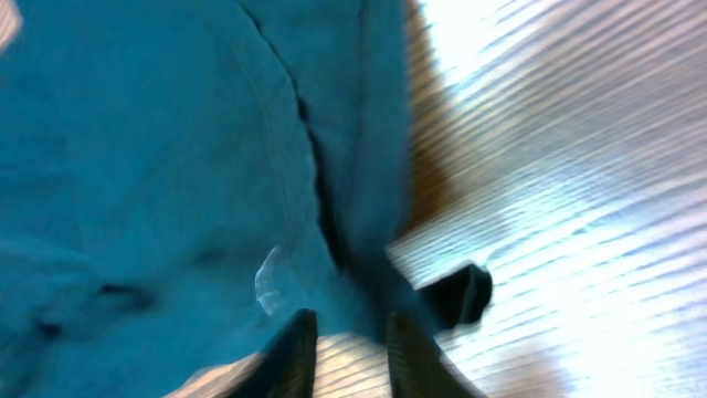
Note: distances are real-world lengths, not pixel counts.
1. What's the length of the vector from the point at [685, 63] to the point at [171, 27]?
25.6 cm
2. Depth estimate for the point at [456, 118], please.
18.5 cm
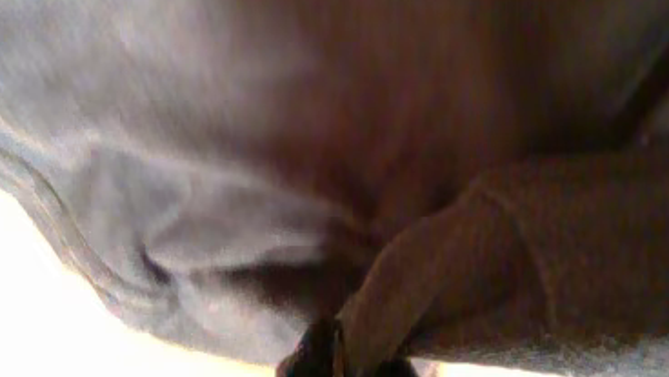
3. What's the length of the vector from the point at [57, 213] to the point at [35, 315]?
8.1 cm
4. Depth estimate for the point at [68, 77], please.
13.4 cm
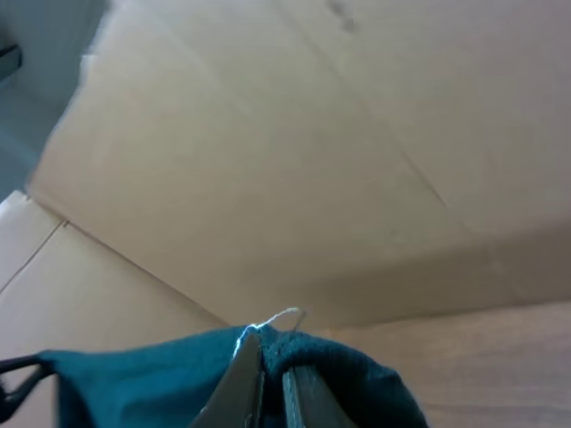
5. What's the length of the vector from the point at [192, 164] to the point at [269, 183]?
15.0 cm
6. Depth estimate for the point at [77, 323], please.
105.0 cm
